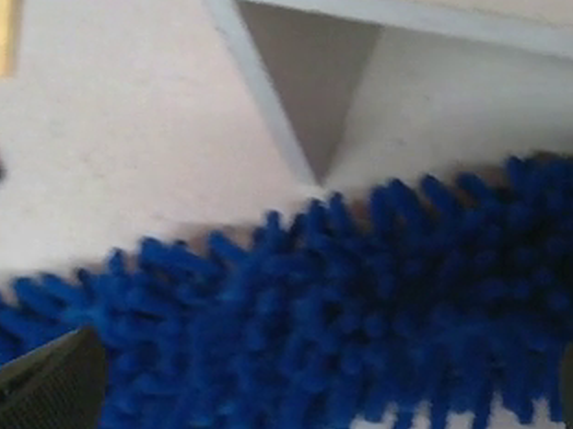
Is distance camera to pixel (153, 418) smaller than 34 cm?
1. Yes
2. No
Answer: 1
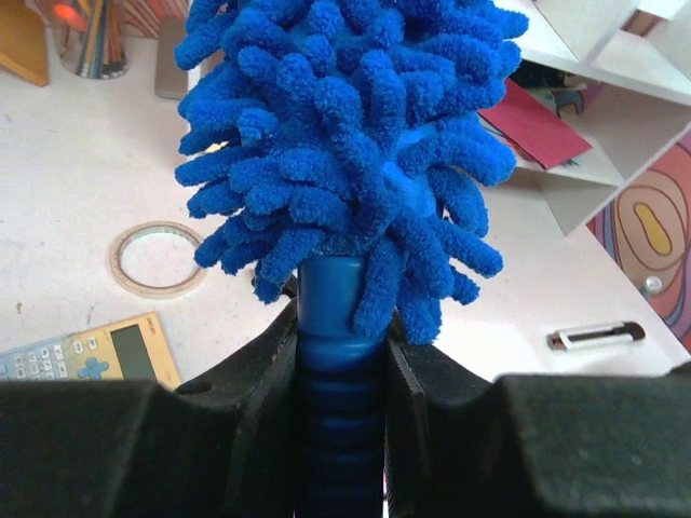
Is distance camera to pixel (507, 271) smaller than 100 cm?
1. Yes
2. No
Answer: 1
